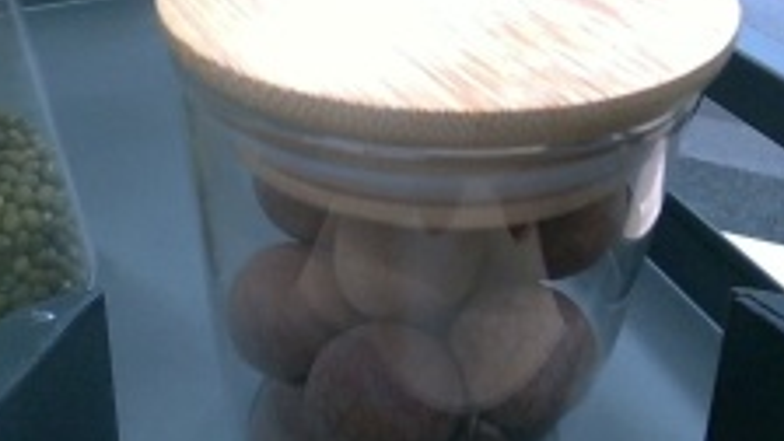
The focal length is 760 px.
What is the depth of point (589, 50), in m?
0.074
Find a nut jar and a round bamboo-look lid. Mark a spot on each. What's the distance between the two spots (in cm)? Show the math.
Nut jar: pixel (449, 57), depth: about 7.3 cm
Round bamboo-look lid: pixel (397, 22), depth: about 7.9 cm
Difference across the image: about 0.7 cm
Depth difference = 7.9 - 7.3 = 0.6 cm
Total distance = sqrt(difference across the image^2 + depth difference^2) = sqrt(0.7^2 + 0.6^2) = 0.9 cm
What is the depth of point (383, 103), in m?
0.067
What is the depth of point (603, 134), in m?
0.069
